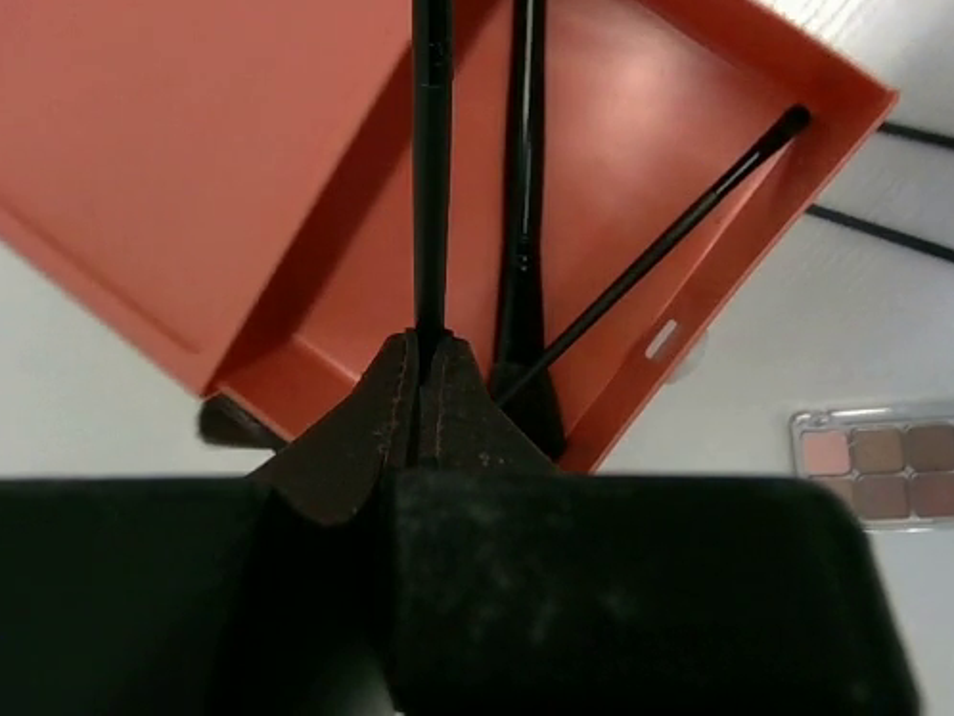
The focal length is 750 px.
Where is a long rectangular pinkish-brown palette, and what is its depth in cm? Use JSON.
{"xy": [939, 458], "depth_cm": 31.2}
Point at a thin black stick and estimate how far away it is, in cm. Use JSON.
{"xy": [431, 85], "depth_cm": 12.8}
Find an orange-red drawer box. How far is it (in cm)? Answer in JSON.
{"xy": [96, 8], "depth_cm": 22.5}
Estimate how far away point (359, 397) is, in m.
0.11
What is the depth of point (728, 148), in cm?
24.9
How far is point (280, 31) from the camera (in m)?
0.21
